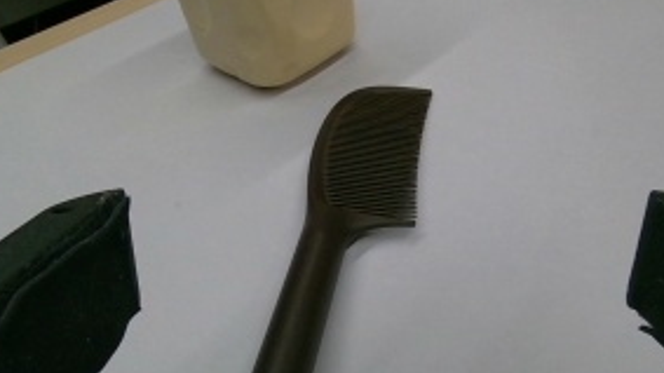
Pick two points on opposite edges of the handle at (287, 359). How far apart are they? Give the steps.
True span ≈ 1.7 cm
Endpoints: (262, 351), (313, 367)
Span in pixels = √((313 - 262)² + (367 - 351)²) = 53 px
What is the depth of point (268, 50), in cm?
27.6
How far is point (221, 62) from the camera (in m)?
0.305
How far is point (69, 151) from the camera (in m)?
0.281
